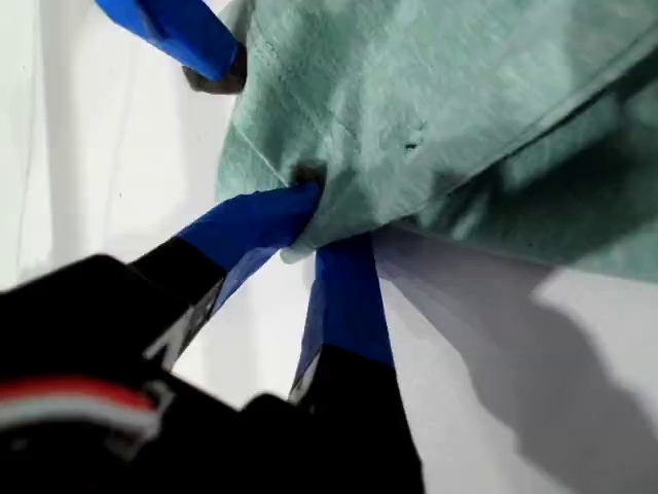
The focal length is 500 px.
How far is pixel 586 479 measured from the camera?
0.123 metres

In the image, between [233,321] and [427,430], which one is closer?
[427,430]

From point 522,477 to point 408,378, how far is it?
0.130ft

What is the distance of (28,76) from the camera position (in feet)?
1.157

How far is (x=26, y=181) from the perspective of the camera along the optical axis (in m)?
0.381

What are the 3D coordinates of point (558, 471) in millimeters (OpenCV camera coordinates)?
(58, 56, 127)

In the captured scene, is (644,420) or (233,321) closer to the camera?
(644,420)

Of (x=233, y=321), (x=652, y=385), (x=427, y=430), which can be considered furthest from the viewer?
(x=233, y=321)

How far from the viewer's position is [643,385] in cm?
11.2

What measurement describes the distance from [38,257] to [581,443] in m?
0.380

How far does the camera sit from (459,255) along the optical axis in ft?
0.457

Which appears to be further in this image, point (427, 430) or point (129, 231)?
point (129, 231)

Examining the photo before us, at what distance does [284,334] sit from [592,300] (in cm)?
11.2

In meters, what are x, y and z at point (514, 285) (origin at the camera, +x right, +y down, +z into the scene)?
(0.048, 0.010, 0.130)

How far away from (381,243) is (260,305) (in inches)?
2.69

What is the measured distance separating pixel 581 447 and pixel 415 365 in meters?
0.048

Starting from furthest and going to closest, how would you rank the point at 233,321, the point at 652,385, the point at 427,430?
the point at 233,321 > the point at 427,430 > the point at 652,385

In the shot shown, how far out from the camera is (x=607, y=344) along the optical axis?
0.116m

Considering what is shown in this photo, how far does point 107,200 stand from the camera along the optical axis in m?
0.289

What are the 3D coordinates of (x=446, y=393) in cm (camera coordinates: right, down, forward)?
(3.5, 4.3, 14.7)

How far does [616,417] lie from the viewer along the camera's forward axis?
4.60 inches

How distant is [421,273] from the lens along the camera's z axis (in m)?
0.148
